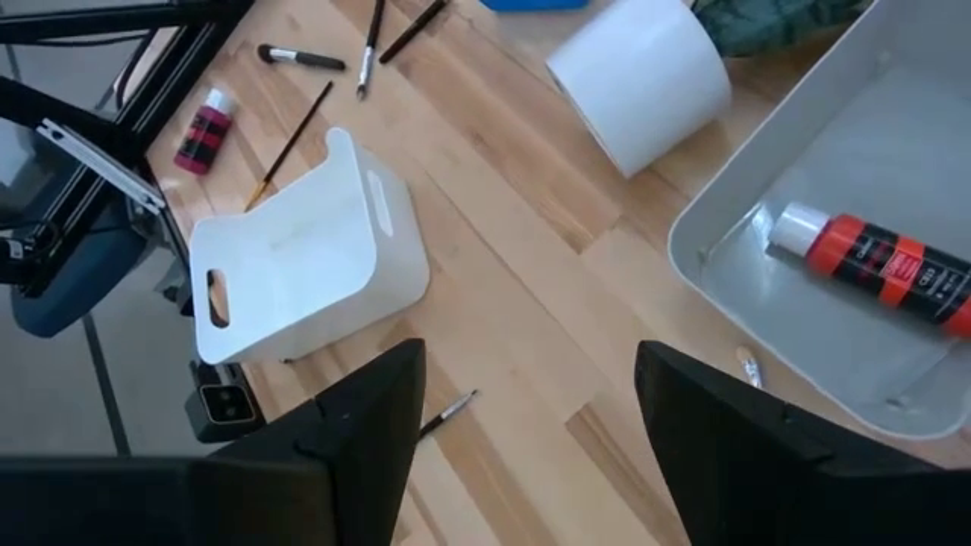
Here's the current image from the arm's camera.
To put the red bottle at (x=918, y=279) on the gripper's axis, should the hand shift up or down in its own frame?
down
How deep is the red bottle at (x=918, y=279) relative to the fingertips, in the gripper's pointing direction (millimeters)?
129
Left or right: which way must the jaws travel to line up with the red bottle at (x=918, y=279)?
right
